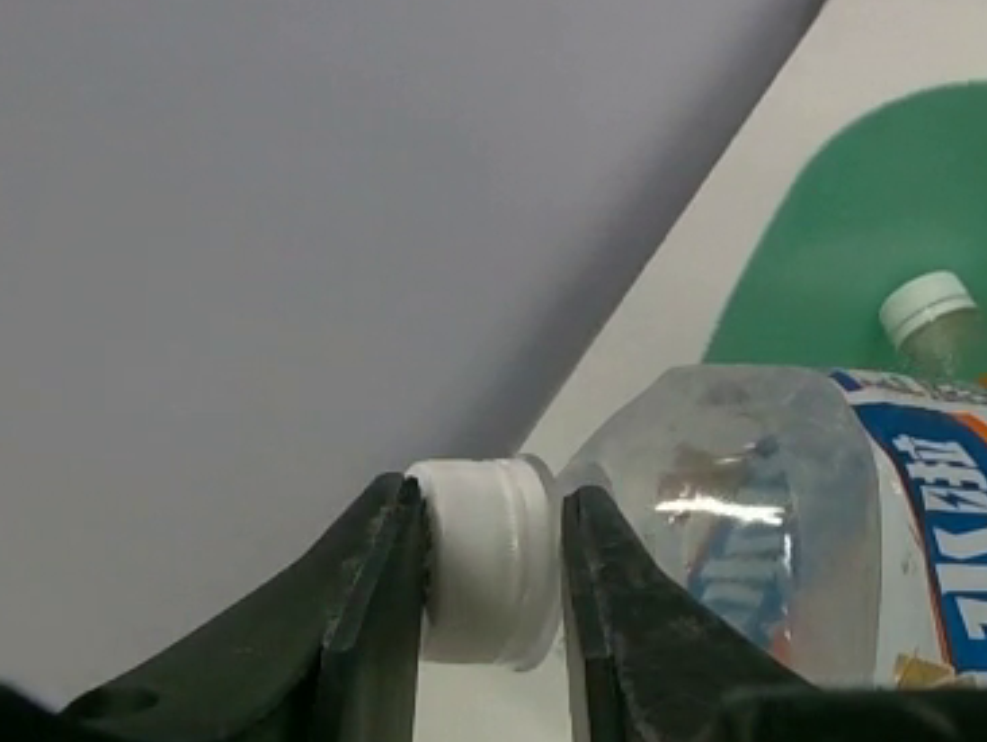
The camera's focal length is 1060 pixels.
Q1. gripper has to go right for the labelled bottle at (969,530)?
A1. yes

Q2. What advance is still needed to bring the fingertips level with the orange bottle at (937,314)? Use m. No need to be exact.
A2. 0.16 m

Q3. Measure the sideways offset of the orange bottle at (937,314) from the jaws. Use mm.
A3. 138 mm to the right

